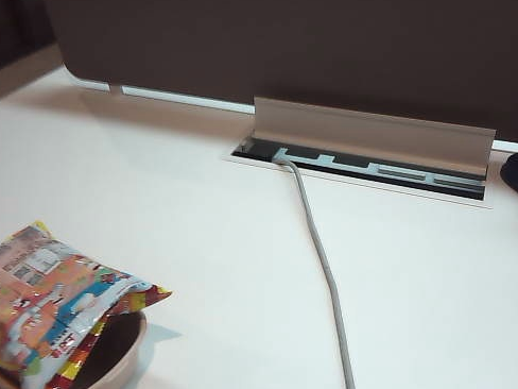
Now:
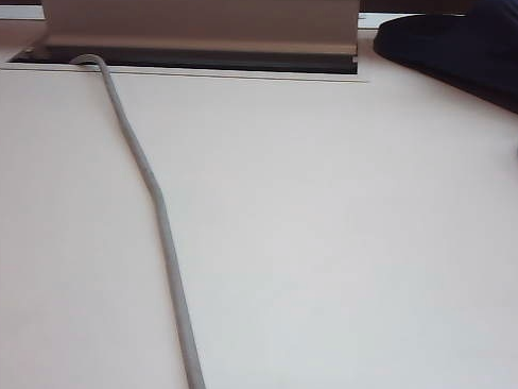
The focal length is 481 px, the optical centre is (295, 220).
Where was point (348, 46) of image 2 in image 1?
[481, 168]
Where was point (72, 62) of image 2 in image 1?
[274, 160]
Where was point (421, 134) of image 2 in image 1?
out of view
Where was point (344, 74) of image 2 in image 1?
[473, 199]
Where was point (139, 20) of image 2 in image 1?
[321, 129]
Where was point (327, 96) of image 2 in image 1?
[456, 218]
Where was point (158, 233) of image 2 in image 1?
[333, 317]
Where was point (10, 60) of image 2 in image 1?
[232, 152]
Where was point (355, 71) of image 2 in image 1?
[481, 196]
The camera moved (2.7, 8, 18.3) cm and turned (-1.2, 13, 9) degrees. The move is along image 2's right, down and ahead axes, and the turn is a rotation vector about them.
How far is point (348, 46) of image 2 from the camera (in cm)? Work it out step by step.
Same point in image 1: (481, 168)
Lens distortion: small
With the camera's turn undone = (481, 168) rotated by (1.2, -13, -9) degrees = (354, 142)
Shift in y = 142 − 46 = 96 px
Pixels from centre = 142 − 220 = -78 px
Depth = (focal length × move down − pixels from centre × move ahead) ÷ shift = (481 × 8 − (-78) × 18.3) ÷ 96 = (3848 − (-1427.4)) ÷ 96 = 5275.4 ÷ 96 = 55.0 cm
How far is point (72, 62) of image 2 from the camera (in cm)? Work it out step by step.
Same point in image 1: (274, 160)
Lens distortion: small
With the camera's turn undone = (274, 160) rotated by (1.2, -13, -9) degrees = (151, 160)
Shift in y = 160 − 62 = 98 px
Pixels from centre = 160 − 220 = -60 px
Depth = (focal length × move down − pixels from centre × move ahead) ÷ shift = (481 × 8 − (-60) × 18.3) ÷ 98 = (3848 − (-1098)) ÷ 98 = 4946 ÷ 98 = 50.5 cm
